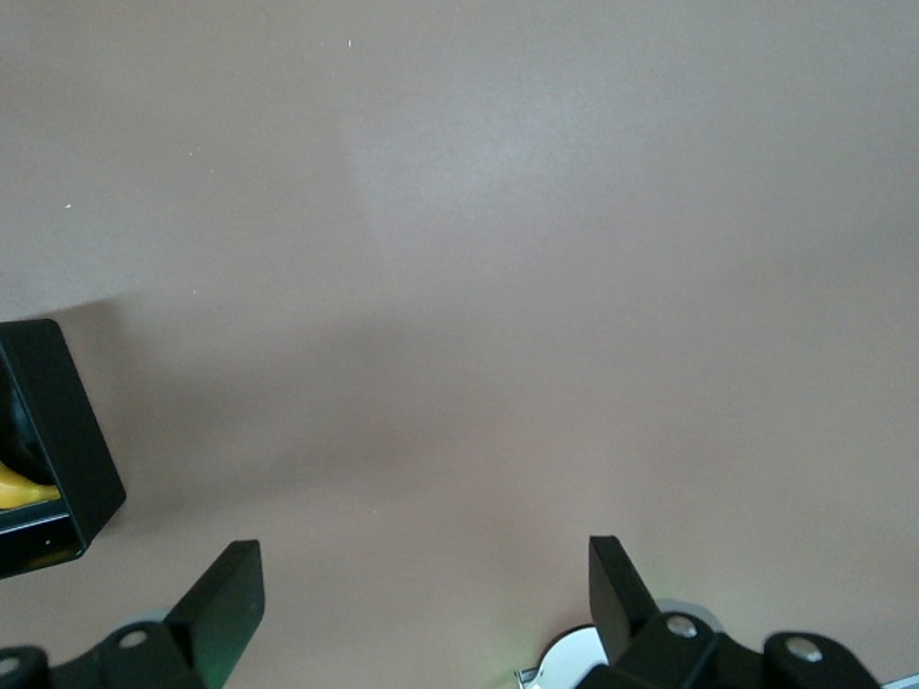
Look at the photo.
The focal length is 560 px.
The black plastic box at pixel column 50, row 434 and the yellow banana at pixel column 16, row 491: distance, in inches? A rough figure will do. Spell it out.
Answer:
Four inches.
